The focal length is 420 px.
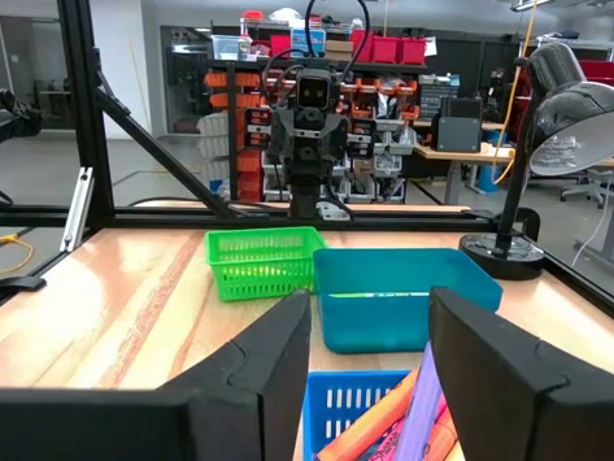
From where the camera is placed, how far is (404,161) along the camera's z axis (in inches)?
94.72

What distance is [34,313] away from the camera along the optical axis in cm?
47.4

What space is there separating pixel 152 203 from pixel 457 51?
13.408ft

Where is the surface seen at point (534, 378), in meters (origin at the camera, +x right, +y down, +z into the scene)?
(0.034, 0.022, 0.061)

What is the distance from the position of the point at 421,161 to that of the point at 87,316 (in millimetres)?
2281

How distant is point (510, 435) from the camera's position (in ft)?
0.22

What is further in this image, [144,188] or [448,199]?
[144,188]

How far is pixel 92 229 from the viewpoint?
732 millimetres

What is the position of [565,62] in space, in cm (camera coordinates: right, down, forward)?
(30.9, -20.0, 48.8)

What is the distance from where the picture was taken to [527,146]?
1.683 ft

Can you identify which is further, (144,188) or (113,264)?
(144,188)

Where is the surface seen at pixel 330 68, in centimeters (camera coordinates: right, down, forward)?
(3.6, -24.7, 64.1)

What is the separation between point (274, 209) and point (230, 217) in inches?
3.59

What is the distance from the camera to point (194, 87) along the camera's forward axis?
4.58 metres

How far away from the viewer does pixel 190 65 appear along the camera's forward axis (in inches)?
178.32

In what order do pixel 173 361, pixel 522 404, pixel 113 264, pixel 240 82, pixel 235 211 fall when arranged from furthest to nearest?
pixel 240 82
pixel 235 211
pixel 113 264
pixel 173 361
pixel 522 404

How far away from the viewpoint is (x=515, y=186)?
612mm

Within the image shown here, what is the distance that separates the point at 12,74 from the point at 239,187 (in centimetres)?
342.0

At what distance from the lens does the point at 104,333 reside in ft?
1.45

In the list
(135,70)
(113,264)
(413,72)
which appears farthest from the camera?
(135,70)

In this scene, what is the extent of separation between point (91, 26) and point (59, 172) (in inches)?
144.32

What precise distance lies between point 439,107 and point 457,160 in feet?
1.21

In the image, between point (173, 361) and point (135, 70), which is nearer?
point (173, 361)
